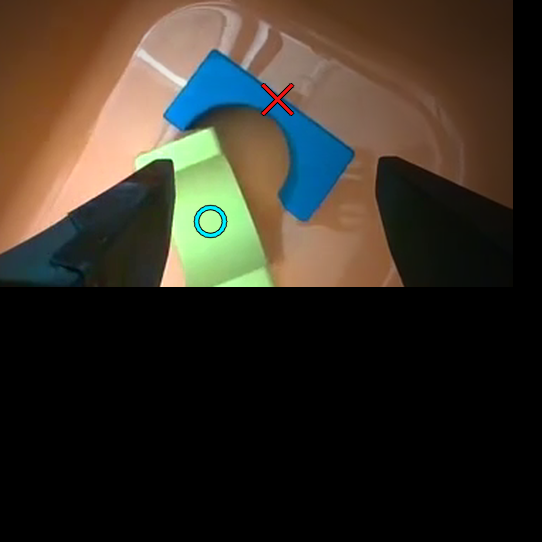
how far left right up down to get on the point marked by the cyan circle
Correction is 0.02 m to the left and 0.03 m down.
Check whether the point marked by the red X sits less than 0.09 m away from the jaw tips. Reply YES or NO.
YES.
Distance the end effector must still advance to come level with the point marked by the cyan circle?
Something like 0.04 m.
